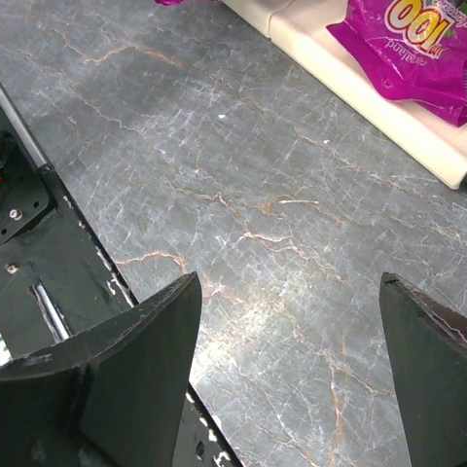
The side offset from the fingertips to the purple bag at (446, 53) works out to 0.11 m right.
The purple bag at (446, 53) has a depth from the camera of 0.30 m.
